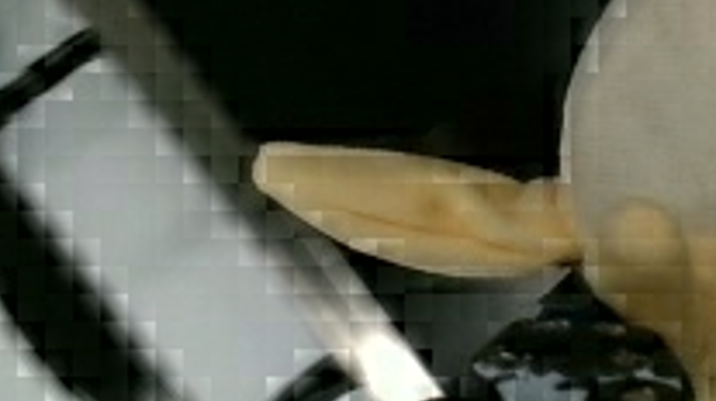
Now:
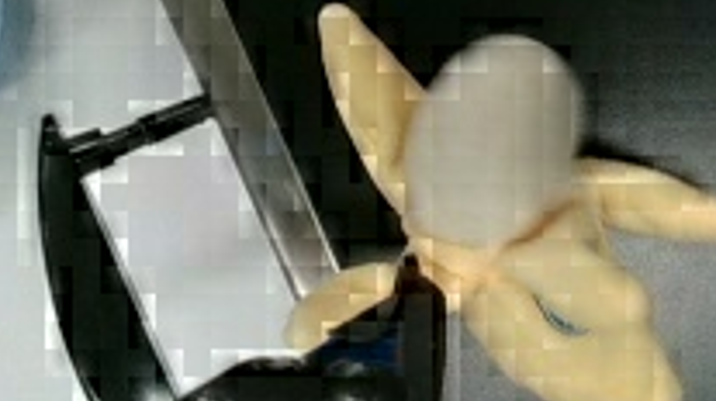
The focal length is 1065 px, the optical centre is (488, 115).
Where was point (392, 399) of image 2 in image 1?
on the gripper
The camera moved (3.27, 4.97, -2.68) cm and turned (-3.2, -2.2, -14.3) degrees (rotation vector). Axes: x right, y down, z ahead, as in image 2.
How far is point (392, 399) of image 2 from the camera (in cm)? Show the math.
In image 1: it moves with the camera, so can't triangulate
Estimated depth ≈ 11.5 cm
